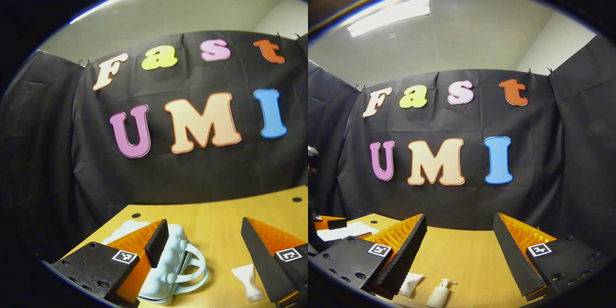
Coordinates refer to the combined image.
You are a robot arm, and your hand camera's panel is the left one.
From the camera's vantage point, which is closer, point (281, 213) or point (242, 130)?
point (281, 213)

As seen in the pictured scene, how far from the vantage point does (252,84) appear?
531 mm

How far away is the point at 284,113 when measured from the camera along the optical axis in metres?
0.47

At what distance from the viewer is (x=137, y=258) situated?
0.233ft

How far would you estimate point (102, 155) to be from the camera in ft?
2.95

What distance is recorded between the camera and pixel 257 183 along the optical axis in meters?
0.59

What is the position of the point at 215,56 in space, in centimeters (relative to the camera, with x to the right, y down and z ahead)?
(27.8, -62.6, 59.2)

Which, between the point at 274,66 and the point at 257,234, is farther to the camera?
the point at 274,66

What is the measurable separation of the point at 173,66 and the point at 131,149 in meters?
0.56

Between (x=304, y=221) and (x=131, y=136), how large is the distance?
891mm

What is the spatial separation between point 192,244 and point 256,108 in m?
0.70

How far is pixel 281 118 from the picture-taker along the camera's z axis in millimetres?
481

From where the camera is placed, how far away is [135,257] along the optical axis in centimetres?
7.1

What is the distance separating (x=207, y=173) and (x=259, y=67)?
0.72m

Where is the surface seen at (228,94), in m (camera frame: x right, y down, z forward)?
(0.315, -0.316, 0.548)

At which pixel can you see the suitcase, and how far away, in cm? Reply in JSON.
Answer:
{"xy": [175, 260], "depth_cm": 24.1}

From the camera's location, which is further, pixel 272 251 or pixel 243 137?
pixel 243 137

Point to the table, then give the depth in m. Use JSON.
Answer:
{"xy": [223, 227], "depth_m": 0.402}

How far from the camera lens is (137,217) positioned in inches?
24.80
